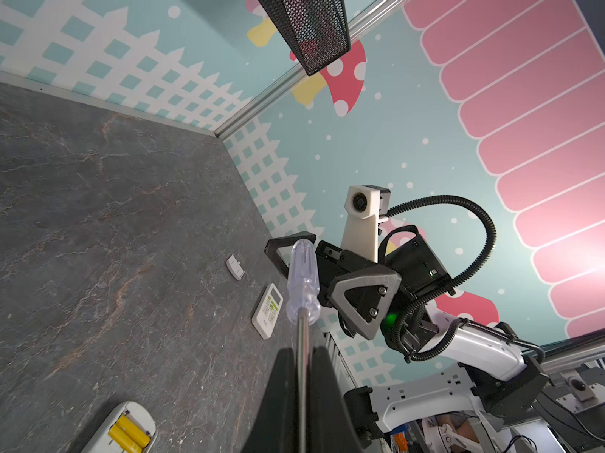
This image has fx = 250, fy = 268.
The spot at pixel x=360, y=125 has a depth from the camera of 29 in.
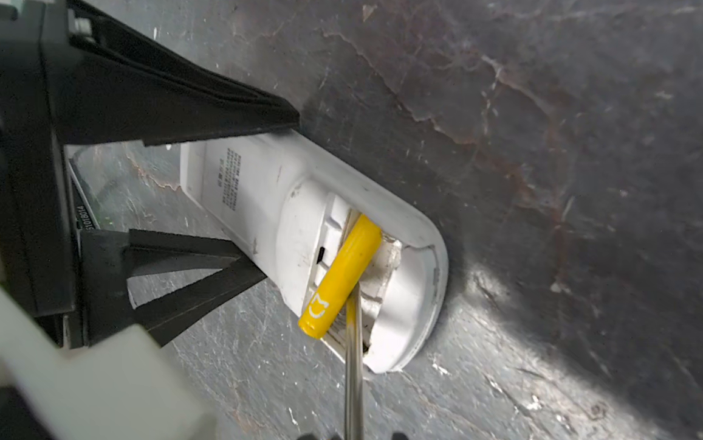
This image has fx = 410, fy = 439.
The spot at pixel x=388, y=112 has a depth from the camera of 5 in.
